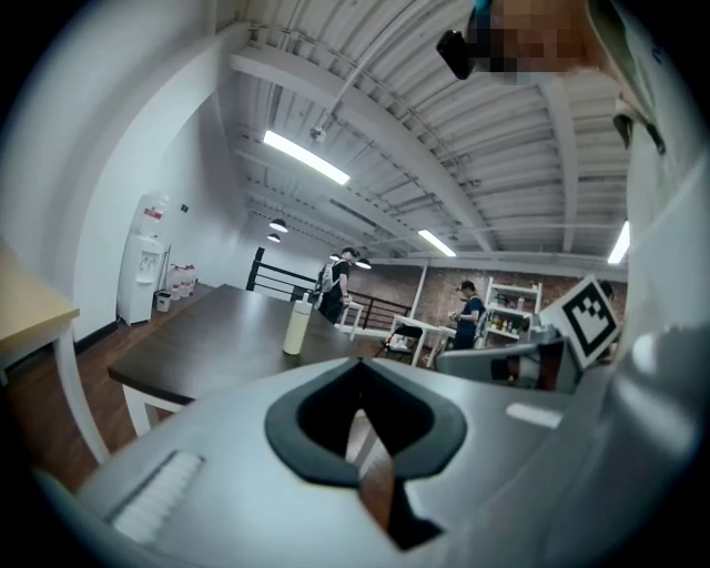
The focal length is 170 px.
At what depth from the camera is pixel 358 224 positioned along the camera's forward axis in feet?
13.427

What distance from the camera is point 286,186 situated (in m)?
3.616

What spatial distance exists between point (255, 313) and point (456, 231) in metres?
3.307

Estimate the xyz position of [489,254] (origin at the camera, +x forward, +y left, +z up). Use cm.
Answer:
(299.5, -284.7, 44.8)

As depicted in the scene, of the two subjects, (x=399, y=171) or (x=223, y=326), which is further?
(x=399, y=171)

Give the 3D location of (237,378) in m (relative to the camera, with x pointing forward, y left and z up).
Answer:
(0.286, 0.261, -0.228)

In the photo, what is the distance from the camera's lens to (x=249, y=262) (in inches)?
191.24

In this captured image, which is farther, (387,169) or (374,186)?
(374,186)

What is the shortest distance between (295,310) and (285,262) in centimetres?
508.9

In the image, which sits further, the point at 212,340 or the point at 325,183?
the point at 325,183

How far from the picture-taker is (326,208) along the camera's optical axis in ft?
11.907

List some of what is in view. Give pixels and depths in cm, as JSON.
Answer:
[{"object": "cup", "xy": [297, 326], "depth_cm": 50.9}]

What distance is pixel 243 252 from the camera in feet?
15.450

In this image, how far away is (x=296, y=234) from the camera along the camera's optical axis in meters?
5.151

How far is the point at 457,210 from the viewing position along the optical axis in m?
2.139

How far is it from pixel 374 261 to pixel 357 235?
1.127 metres

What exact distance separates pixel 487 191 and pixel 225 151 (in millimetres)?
4129

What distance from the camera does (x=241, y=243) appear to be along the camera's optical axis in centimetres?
464.0
